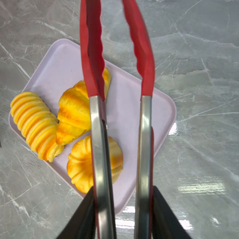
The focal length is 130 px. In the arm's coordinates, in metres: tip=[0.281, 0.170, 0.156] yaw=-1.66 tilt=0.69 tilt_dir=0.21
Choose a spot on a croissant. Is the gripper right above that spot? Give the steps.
Croissant: pixel (71, 111)
Where the gripper would land: (144, 164)
Gap right in the picture ≈ -0.109 m
Gap up in the picture ≈ 0.078 m
Picture right, in the arm's axes = (cos(yaw), sin(yaw)) = (cos(-1.66), sin(-1.66)) = (-0.089, -0.996)
Picture up, in the arm's axes = (-sin(yaw), cos(yaw)) = (0.996, -0.089)
Move = gap right × picture right + gap up × picture up = -0.109 × (-0.089, -0.996) + 0.078 × (0.996, -0.089) = (0.087, 0.102) m
Goal = tip + move = (0.281, 0.170) + (0.087, 0.102) = (0.368, 0.272) m
Length of the move = √(0.087² + 0.102²) = 0.134 m
Lined up (within 0.02 m)? 0.134 ≥ 0.02, so no
